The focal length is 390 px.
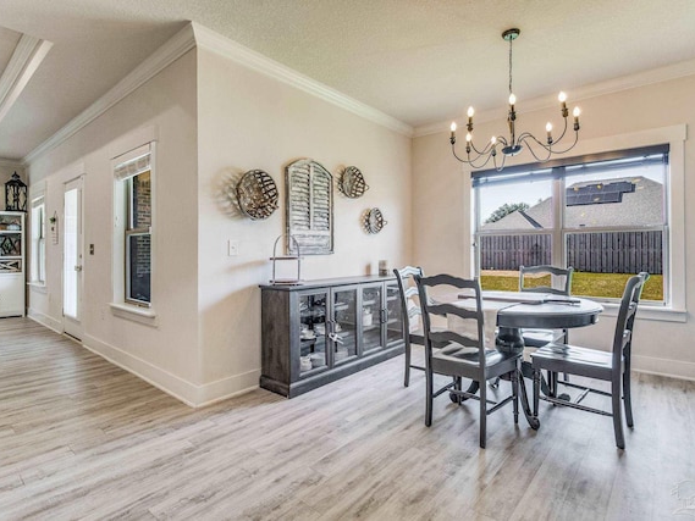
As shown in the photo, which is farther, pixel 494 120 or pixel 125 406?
pixel 494 120

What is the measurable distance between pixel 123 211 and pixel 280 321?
2119mm

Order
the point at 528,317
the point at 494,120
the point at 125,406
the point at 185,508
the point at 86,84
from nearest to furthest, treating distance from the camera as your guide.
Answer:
the point at 185,508 → the point at 528,317 → the point at 125,406 → the point at 86,84 → the point at 494,120

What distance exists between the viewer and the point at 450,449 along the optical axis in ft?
7.32

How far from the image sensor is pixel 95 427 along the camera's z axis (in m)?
2.56

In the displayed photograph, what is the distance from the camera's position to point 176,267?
3.09 meters

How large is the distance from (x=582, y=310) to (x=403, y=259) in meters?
2.79

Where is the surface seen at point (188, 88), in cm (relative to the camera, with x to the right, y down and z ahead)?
(-120, -130, 295)

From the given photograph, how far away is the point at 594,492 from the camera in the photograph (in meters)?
1.83

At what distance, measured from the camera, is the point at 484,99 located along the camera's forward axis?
4138 mm

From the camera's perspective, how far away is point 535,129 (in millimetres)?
4172

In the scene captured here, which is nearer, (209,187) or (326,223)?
(209,187)

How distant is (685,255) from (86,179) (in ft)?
20.2

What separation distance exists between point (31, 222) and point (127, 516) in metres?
6.92

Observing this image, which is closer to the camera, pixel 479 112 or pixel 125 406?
pixel 125 406

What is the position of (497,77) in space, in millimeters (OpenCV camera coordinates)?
(1392, -1697, 3613)

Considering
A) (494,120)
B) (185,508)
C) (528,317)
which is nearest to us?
(185,508)

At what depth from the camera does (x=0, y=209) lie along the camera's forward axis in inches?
265

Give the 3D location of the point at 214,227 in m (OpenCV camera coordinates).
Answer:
(-1.01, -0.25, 2.98)

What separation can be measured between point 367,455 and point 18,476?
1.80 metres

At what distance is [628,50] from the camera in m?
3.13

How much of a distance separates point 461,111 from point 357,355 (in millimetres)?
3005

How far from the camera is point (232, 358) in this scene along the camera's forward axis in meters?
3.10
